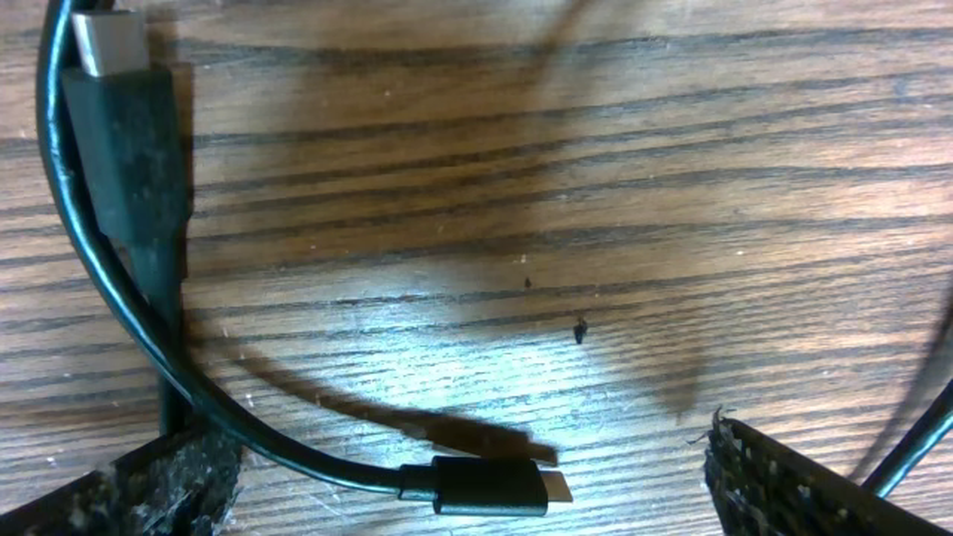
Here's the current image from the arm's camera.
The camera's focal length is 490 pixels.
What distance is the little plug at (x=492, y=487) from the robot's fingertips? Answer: 1.1 centimeters
